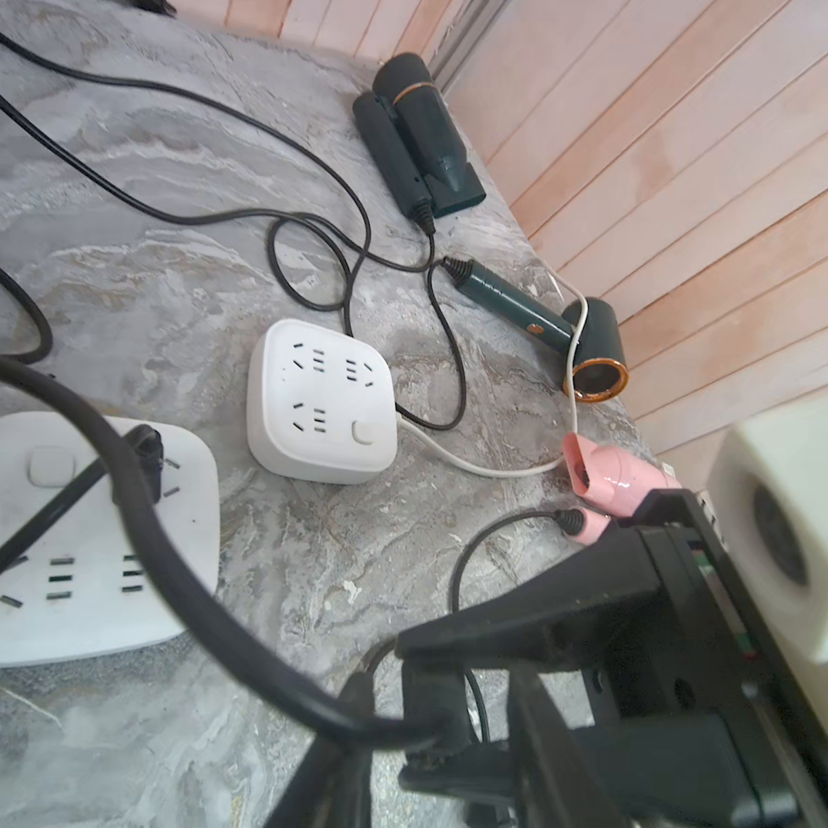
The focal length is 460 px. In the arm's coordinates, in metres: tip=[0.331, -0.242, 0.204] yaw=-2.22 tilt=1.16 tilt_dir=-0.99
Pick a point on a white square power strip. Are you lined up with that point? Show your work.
White square power strip: at (323, 429)
Spot straight below the gripper: (200, 720)
Error right in the picture ≈ 0.026 m
Error up in the picture ≈ 0.145 m
Picture right, in the arm's axes = (cos(yaw), sin(yaw)) = (cos(-2.22), sin(-2.22)) = (-0.605, -0.797)
Picture up, in the arm's axes = (-sin(yaw), cos(yaw)) = (0.797, -0.605)
Move = error right × picture right + error up × picture up = 0.026 × (-0.605, -0.797) + 0.145 × (0.797, -0.605) = (0.100, -0.108) m
Goal = tip + move = (0.331, -0.242) + (0.100, -0.108) = (0.431, -0.350) m
Distance to move = √(0.100² + (-0.108)²) = 0.147 m
Lined up (within 0.02 m)? 0.147 ≥ 0.02, so no
